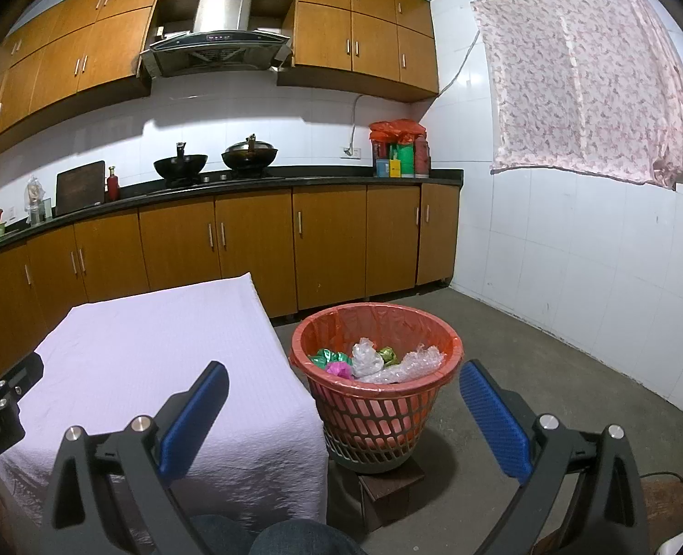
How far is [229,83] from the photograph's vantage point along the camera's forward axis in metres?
1.447

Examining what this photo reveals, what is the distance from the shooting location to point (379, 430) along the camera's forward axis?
388 millimetres

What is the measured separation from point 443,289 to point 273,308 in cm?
122.4

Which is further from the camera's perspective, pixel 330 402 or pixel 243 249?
pixel 243 249

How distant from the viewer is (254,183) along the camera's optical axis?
1213mm

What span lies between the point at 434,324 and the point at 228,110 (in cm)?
181.2

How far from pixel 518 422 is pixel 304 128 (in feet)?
6.721

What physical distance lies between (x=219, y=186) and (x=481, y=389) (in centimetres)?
130.1

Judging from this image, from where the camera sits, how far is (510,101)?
4.152ft

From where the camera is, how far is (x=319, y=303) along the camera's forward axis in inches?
61.52

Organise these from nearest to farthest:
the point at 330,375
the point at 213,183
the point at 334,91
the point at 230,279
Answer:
the point at 330,375, the point at 230,279, the point at 213,183, the point at 334,91

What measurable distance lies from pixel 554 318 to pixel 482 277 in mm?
584

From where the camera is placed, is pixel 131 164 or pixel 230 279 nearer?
pixel 230 279

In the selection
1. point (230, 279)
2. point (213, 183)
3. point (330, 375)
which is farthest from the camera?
point (213, 183)

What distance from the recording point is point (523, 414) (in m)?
0.071

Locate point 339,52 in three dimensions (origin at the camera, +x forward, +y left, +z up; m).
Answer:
(1.345, 0.020, 1.409)

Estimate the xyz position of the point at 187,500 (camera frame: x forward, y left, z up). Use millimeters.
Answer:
(219, 188, -267)

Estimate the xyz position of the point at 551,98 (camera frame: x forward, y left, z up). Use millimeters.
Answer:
(1018, -1195, 1041)

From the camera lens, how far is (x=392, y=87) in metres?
1.680

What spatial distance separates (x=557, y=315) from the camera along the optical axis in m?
1.229

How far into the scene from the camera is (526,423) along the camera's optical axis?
0.220ft

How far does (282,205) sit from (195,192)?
1.410ft

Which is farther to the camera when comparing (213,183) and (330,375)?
(213,183)
